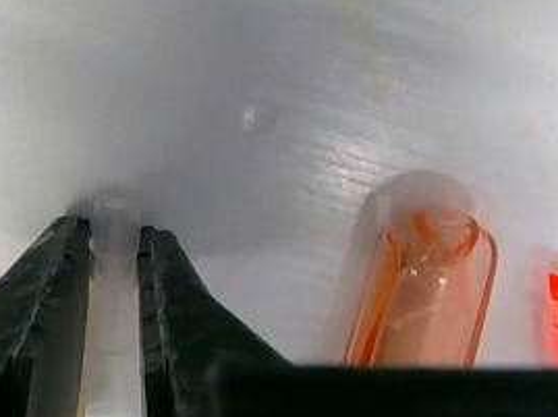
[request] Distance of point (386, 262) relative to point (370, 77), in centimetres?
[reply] 3.7
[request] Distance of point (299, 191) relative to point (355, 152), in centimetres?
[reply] 1.2
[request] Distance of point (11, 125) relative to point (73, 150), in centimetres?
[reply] 1.1
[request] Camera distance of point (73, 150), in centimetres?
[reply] 13.7
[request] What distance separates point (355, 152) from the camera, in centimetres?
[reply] 14.7
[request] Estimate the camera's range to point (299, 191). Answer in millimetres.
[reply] 150
